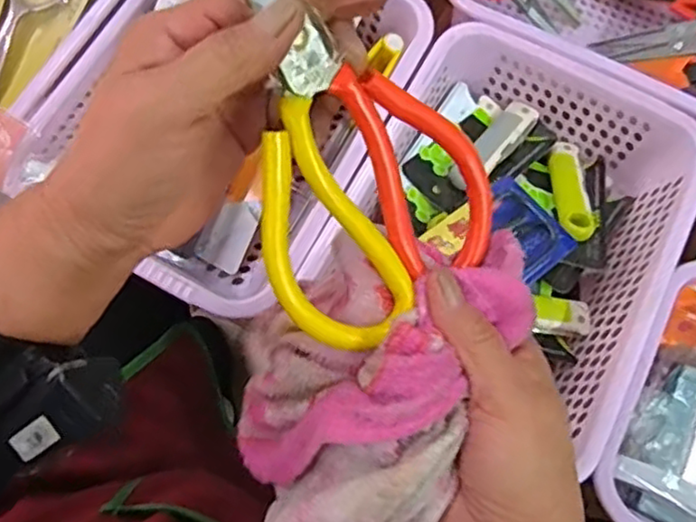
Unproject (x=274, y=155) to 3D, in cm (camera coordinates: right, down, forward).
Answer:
(-2.9, -4.1, 25.8)

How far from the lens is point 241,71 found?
230 mm

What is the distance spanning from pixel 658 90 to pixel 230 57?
1.615 feet

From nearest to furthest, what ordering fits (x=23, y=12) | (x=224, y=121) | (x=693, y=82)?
(x=224, y=121) → (x=23, y=12) → (x=693, y=82)

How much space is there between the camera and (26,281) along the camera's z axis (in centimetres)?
25.3

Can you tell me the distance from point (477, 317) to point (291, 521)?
0.382 ft

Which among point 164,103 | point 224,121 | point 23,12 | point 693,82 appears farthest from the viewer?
point 693,82

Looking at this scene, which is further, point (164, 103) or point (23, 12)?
point (23, 12)

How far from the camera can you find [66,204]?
0.793 ft

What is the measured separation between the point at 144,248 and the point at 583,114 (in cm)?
47.5

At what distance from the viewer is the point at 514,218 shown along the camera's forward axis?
1.840 ft

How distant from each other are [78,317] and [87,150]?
8.2cm

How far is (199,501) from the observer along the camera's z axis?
1.448 ft

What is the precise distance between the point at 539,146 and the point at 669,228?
129 mm

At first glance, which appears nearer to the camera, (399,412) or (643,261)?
(399,412)

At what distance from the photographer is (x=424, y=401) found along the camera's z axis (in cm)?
26.7

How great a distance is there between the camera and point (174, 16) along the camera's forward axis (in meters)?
0.245

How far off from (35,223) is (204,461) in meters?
0.325

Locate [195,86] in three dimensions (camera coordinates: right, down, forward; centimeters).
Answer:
(-5.3, -6.0, 22.5)

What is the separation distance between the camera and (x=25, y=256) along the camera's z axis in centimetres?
24.9

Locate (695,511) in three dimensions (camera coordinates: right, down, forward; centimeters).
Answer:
(25.3, 18.4, 51.6)

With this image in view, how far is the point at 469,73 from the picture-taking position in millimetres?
618

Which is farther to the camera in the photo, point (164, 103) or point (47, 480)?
point (47, 480)
